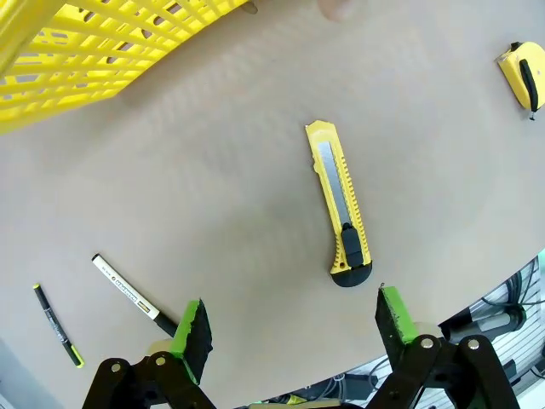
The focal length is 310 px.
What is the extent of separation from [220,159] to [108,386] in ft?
0.629

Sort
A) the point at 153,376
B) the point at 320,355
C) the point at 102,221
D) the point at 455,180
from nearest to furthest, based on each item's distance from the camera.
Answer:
the point at 153,376, the point at 455,180, the point at 102,221, the point at 320,355

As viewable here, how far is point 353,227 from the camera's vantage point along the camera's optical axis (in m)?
0.244

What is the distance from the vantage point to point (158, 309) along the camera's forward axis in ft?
0.956

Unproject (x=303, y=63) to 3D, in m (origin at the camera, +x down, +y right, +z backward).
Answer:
(-0.111, 0.025, -0.219)

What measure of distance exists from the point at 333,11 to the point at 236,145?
134mm

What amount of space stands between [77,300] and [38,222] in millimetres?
100

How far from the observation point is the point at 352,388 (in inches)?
18.94

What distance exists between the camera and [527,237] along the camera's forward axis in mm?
250

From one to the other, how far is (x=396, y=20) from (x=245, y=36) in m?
0.123

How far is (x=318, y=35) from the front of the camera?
0.211m

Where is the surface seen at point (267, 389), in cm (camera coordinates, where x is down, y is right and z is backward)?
(21.4, -0.4, -32.0)

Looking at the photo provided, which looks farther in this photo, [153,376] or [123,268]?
[123,268]

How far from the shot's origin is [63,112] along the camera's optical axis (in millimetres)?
237

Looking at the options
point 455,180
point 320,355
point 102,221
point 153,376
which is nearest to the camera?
point 153,376

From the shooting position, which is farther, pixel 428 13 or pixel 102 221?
pixel 102 221

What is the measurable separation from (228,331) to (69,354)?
246mm

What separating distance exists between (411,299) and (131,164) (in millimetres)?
292

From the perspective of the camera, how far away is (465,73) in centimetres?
21.0

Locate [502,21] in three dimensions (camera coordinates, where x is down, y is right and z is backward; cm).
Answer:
(-17.5, 21.8, -19.0)

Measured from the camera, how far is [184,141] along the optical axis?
24.1 centimetres

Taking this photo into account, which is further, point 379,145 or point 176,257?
point 176,257

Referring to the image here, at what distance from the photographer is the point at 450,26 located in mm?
199
